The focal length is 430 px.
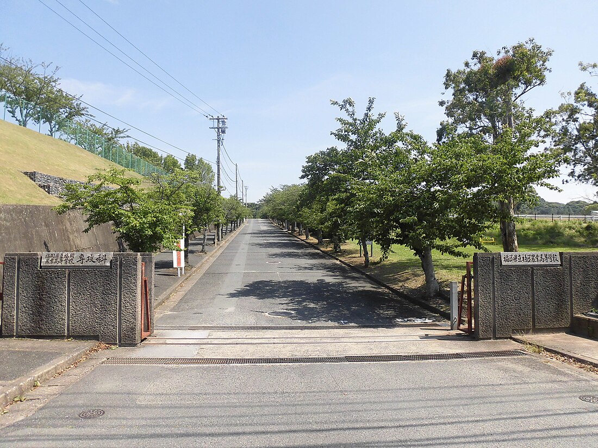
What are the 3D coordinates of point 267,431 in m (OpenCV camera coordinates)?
(-0.29, 1.93, 3.98)

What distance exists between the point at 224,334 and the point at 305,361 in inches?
97.5

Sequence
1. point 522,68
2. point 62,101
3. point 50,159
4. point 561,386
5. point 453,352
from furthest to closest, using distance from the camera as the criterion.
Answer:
point 62,101 → point 50,159 → point 522,68 → point 453,352 → point 561,386

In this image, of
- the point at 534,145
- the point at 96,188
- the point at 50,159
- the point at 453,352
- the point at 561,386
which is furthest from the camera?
the point at 50,159

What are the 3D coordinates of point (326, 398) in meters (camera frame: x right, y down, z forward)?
(0.31, 1.97, 4.82)

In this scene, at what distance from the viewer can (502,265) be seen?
7660mm

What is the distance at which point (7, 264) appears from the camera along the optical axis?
6.93m

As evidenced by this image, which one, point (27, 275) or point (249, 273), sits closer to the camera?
point (27, 275)

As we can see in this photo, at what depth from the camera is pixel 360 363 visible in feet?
20.5

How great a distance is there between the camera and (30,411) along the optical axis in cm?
439

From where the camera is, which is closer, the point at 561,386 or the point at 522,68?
the point at 561,386

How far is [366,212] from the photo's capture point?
1159cm

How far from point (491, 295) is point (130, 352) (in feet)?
20.0

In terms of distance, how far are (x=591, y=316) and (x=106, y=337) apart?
27.5 ft

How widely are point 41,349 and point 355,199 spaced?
869 centimetres

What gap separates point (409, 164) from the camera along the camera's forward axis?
11641 millimetres

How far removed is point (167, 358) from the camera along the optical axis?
250 inches

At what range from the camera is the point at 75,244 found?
53.0ft

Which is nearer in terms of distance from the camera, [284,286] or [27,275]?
[27,275]

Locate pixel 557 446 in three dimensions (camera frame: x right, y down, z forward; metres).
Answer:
(2.25, 1.94, 3.71)

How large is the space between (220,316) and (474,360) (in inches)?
231

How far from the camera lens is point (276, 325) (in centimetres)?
927

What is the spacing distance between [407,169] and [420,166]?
2.07 ft
